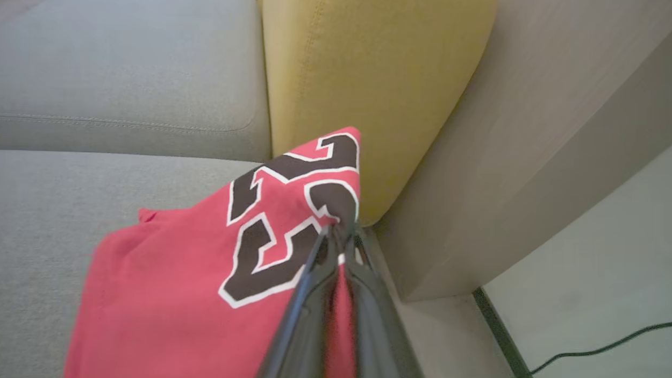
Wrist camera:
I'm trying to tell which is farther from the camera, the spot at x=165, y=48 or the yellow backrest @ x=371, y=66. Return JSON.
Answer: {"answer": "spot at x=165, y=48"}
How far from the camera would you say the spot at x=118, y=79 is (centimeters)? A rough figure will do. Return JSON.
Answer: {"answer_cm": 47}
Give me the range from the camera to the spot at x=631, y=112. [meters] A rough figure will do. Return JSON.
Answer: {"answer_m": 0.30}
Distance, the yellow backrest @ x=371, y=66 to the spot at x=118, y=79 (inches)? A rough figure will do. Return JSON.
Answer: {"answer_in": 17}
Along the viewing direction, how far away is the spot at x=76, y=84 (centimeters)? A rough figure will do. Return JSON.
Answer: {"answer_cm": 43}
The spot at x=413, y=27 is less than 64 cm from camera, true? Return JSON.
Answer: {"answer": true}
